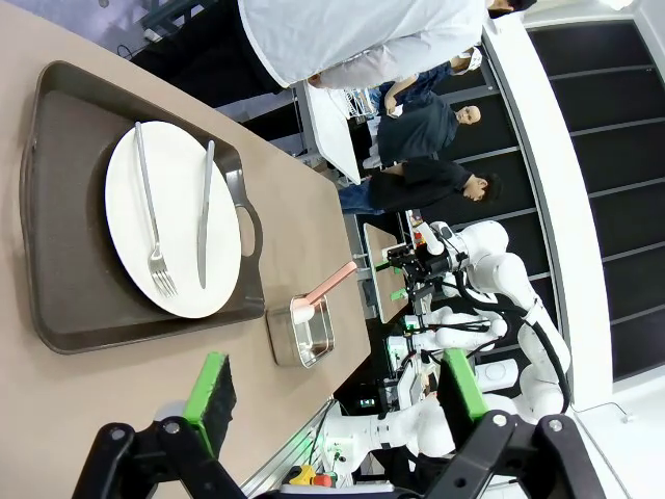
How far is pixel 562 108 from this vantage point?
291.9 centimetres

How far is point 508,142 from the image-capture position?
3.281 meters

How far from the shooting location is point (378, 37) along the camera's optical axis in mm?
855

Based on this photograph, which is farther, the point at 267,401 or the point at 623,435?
the point at 623,435

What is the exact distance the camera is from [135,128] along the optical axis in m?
0.384

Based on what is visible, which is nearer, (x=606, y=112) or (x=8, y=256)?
(x=8, y=256)

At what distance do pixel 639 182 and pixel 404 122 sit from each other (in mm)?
2383

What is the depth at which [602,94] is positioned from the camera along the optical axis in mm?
2750

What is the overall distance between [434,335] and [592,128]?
260.2cm

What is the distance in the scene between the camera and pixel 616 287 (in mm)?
2813

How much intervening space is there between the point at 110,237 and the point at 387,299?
2022 millimetres

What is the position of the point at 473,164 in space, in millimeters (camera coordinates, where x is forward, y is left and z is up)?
(3427, -1374, 877)

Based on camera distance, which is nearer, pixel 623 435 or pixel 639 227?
pixel 623 435

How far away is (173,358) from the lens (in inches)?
15.93

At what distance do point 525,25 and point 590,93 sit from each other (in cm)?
93.2

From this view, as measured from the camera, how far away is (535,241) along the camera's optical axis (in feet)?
10.690

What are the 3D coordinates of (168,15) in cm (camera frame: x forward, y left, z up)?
(142.7, 77.6, 114.3)

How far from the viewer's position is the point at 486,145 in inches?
132.32

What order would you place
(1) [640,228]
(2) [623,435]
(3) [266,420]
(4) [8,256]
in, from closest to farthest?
(4) [8,256], (3) [266,420], (2) [623,435], (1) [640,228]

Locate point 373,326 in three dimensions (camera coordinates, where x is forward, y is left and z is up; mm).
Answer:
(2095, -235, -405)

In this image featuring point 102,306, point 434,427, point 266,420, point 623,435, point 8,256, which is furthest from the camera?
point 623,435

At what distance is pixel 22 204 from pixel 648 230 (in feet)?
13.385

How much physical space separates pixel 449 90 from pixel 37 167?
382.9cm
